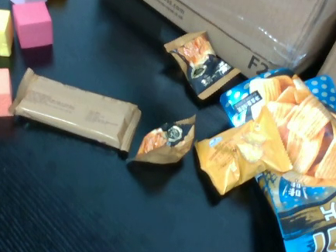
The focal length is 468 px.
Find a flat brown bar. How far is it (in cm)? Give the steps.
Pixel: (76, 111)
Edges: (18, 90), (135, 129)
Size in the image = sqrt((135 - 18)^2 + (129 - 90)^2) = 123 px
Physical size: about 13.4 cm
Distance from the camera = focal length * physical size / size in the image = 468 * 13.4 / 123 = 51.0 cm
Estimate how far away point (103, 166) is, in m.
0.484
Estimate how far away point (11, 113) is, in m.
0.506
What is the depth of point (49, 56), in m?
0.556
